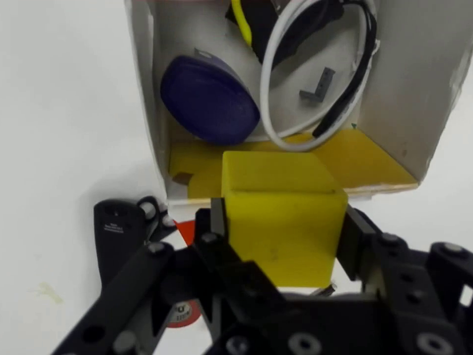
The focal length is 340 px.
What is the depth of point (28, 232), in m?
0.349
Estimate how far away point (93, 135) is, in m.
0.301
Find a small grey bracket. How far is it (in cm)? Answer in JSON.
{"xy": [319, 88], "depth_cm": 28.4}
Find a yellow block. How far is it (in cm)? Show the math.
Location: (282, 246)
Edge pixels: (227, 218), (343, 221)
Size in the image = sqrt((343 - 227)^2 + (221 - 218)^2) = 116 px
Real size ≈ 5.0 cm
Distance from the camera = focal length * real size / size in the image = 340 * 5.0 / 116 = 14.7 cm
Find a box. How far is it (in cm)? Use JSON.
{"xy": [424, 93], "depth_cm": 22.3}
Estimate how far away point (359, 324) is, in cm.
8.3
